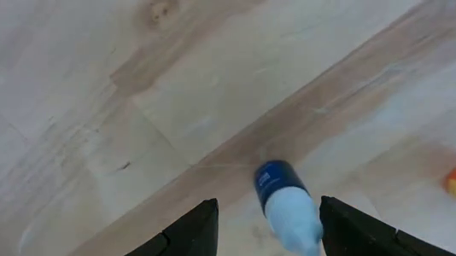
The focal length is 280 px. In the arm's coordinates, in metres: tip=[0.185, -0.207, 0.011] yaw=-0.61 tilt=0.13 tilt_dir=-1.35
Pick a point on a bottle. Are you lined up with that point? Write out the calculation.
Bottle: pixel (289, 208)
Spot straight below the gripper: (267, 204)
Gap right in the picture ~ 0.007 m
Gap up in the picture ~ 0.005 m
Picture right, in the arm's axes = (cos(yaw), sin(yaw)) = (cos(-0.61), sin(-0.61)) = (0.820, -0.573)
Picture up, in the arm's axes = (-sin(yaw), cos(yaw)) = (0.573, 0.820)
Move = gap right * picture right + gap up * picture up = 0.007 * (0.820, -0.573) + 0.005 * (0.573, 0.820) = (0.009, 0.000) m
New position = tip + move = (0.185, -0.207) + (0.009, 0.000) = (0.194, -0.207) m
Length of the move = sqrt(0.009**2 + 0.000**2) = 0.009 m
Lined up (within 0.02 m)? 0.009 < 0.02, so yes
